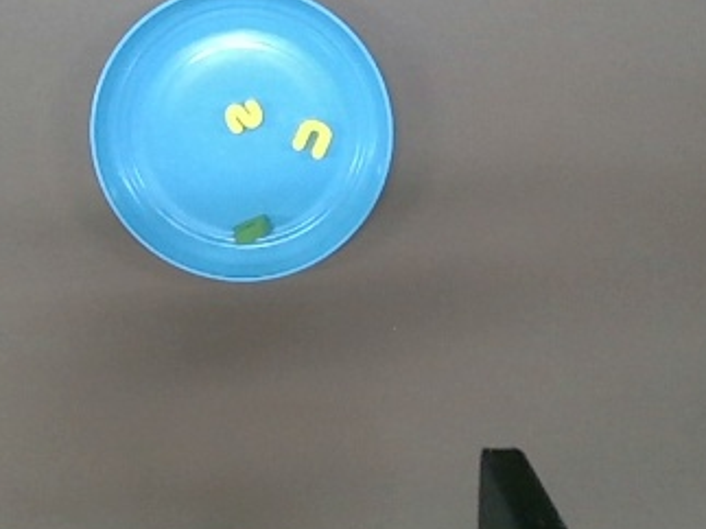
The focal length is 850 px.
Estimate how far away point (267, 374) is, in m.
0.606
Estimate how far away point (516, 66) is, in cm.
57.5
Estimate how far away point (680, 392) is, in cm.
61.5
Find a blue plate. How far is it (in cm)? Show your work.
Position in the image: (204, 175)
Endpoints: (92, 132), (392, 132)
Size in the image = 392 - 92 = 300 px
Physical size ~ 19.6 cm
Depth = focal length * physical size / size in the image = 850 * 19.6 / 300 = 55.5 cm
